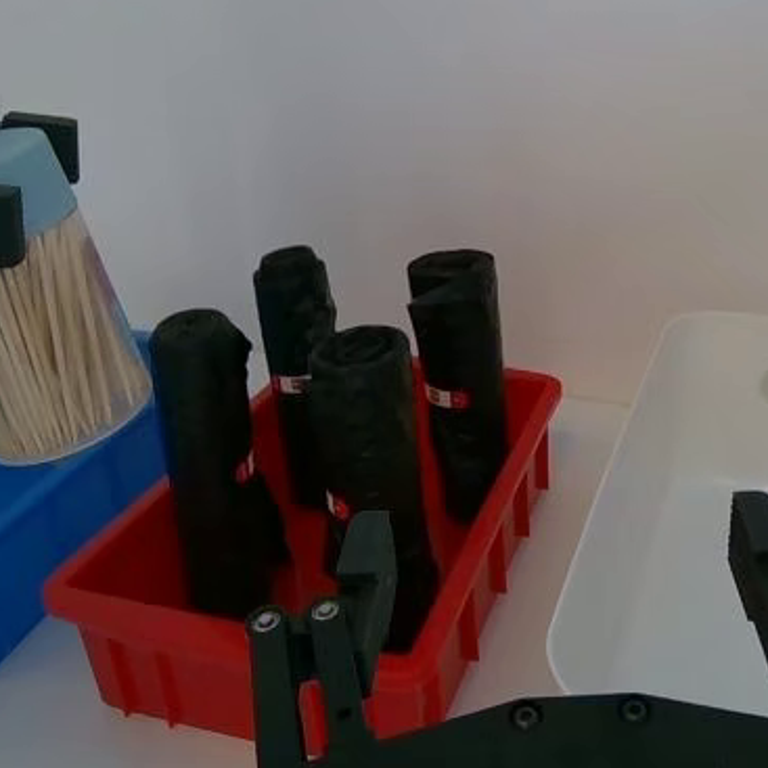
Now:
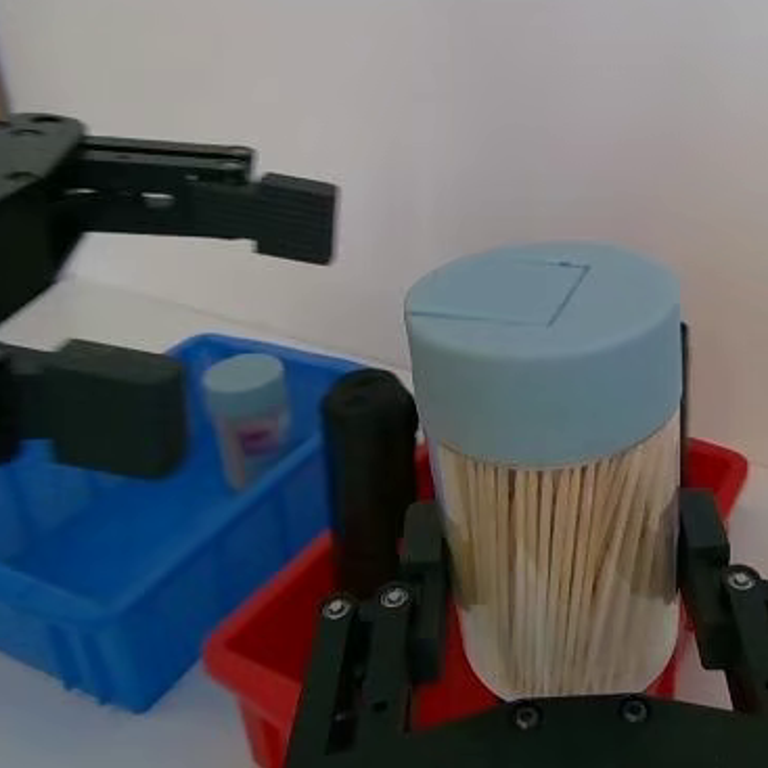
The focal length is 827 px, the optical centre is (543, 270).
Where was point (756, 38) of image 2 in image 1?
[542, 4]
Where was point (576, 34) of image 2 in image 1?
[380, 5]
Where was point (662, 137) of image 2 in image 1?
[466, 98]
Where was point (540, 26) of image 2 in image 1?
out of view
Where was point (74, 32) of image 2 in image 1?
out of view
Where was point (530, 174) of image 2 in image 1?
[345, 141]
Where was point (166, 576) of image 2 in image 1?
out of view
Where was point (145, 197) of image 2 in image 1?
moved
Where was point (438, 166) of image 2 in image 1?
[254, 138]
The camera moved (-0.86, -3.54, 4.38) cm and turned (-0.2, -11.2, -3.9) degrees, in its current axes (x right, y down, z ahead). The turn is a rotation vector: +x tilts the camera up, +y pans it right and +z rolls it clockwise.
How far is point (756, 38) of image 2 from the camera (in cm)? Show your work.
Same point in image 1: (542, 4)
Lens distortion: small
With the camera's turn undone = (542, 4) rotated by (0.2, 11.2, 3.9) degrees = (725, 1)
Shift in y = 1 - 38 = -37 px
Pixels from centre = 1 - 270 = -269 px
Depth = (focal length × move down - pixels from centre × move ahead) / shift = (827 × (-3.54) - (-269) × 4.38) / (-37) = (-2927.58 - (-1178.22)) / (-37) = -1749.36 / (-37) = 47.3 cm
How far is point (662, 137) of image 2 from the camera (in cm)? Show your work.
Same point in image 1: (466, 98)
Lens distortion: small
With the camera's turn undone = (466, 98) rotated by (0.2, 11.2, 3.9) degrees = (640, 95)
Shift in y = 95 - 137 = -42 px
Pixels from centre = 95 - 270 = -175 px
Depth = (focal length × move down - pixels from centre × move ahead) / shift = (827 × (-3.54) - (-175) × 4.38) / (-42) = (-2927.58 - (-766.5)) / (-42) = -2161.08 / (-42) = 51.5 cm
